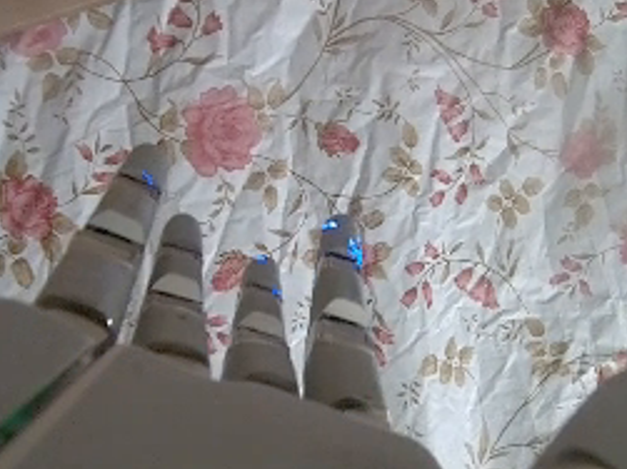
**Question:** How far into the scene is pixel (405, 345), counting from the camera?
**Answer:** 569 mm

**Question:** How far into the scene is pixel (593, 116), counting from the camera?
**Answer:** 591 mm

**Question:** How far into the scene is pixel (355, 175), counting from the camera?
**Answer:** 578 mm

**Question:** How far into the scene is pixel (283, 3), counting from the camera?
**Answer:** 582 mm

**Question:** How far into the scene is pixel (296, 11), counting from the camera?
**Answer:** 585 mm

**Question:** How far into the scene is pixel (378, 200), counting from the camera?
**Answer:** 575 mm

